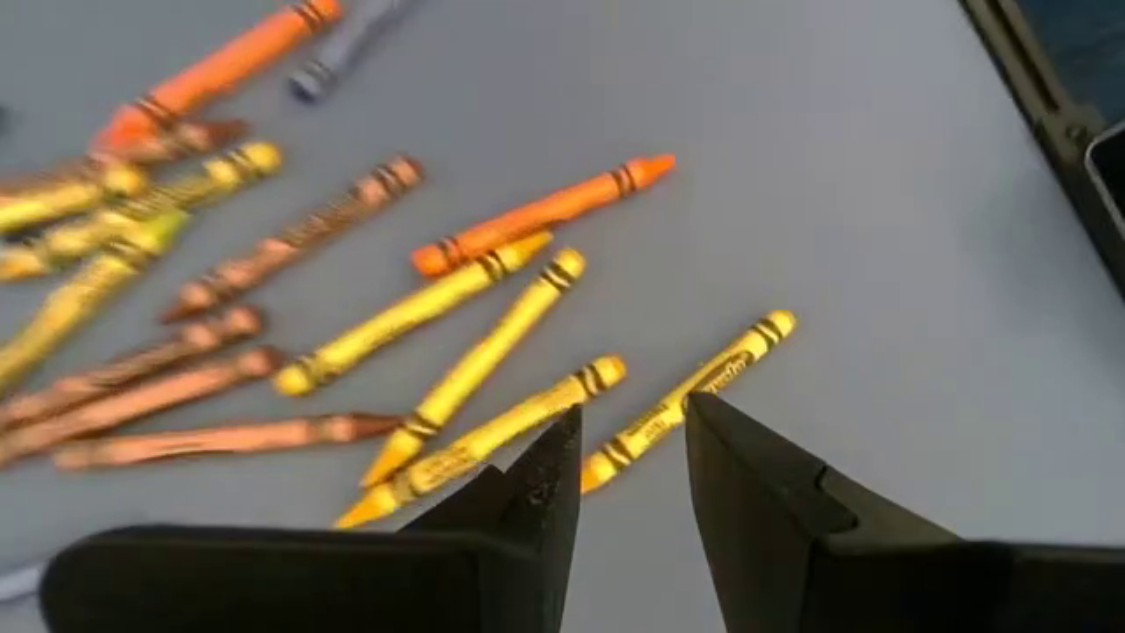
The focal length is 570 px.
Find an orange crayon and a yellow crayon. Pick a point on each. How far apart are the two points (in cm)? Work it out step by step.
Orange crayon: pixel (547, 215), depth ~ 18.2 cm
Yellow crayon: pixel (723, 364), depth ~ 17.4 cm
Gap across the image ~ 7.2 cm
Depth gap = 18.2 - 17.4 = 0.8 cm
Straight-line distance = sqrt(gap across the image**2 + depth gap**2) = sqrt(7.2**2 + 0.8**2) = 7.2 cm
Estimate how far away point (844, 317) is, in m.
0.19
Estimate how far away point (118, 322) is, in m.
0.17
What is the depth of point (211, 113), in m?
0.19
